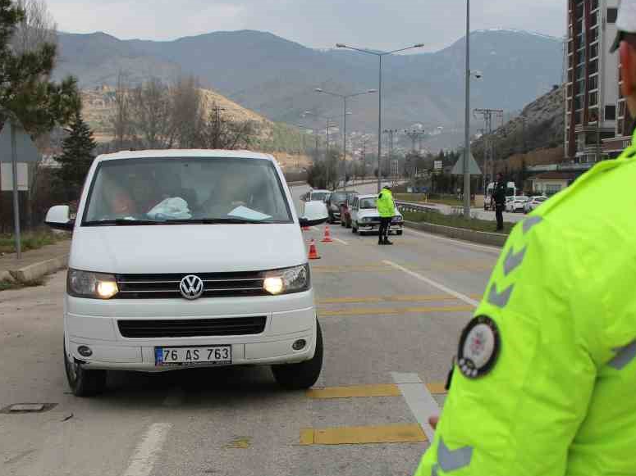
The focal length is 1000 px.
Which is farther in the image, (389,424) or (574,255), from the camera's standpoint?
(389,424)

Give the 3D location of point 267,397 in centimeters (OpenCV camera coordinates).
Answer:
(-42, 132, 823)

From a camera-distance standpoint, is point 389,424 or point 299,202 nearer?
point 389,424

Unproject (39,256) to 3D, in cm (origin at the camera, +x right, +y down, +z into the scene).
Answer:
(-679, 49, 2500)

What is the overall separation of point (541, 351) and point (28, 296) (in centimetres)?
1661

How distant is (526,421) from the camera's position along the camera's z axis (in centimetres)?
150

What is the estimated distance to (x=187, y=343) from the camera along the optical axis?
24.9ft

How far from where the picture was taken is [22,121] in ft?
75.6

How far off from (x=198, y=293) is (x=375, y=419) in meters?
1.64

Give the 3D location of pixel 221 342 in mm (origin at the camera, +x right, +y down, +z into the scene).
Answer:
(-726, 794, 7618)

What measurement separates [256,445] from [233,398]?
5.15ft

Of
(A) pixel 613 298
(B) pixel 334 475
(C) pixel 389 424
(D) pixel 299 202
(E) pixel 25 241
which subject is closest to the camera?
(A) pixel 613 298

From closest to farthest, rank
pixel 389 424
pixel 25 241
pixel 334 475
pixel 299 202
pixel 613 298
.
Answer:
pixel 613 298 → pixel 334 475 → pixel 389 424 → pixel 299 202 → pixel 25 241

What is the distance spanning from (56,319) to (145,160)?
4.90 meters

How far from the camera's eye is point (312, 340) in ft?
26.3

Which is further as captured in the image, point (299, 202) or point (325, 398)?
point (299, 202)

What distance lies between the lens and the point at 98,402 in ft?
26.7

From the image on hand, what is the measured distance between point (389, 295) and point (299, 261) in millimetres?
7984

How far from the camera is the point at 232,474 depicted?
5.98 meters

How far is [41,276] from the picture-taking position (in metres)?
21.0

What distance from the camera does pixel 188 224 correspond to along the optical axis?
8564 mm

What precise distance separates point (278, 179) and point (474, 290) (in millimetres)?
7646

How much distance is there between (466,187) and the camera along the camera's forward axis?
39.4 m
